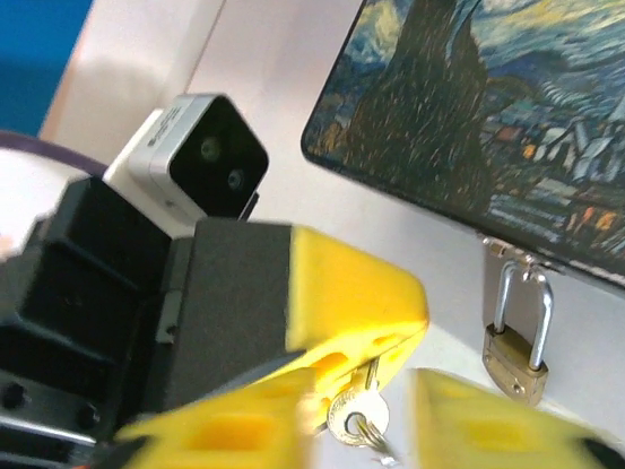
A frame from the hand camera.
Query: To drag the padlock at (x=517, y=364) away from the centre of the photo, which way should it be pulled, right or left? Return JSON.
Result: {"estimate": "right"}
Query: Panning which way, right or left, would carry the padlock at (x=517, y=364) out of view before it ever reaches the centre? Return JSON.
Result: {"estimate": "left"}
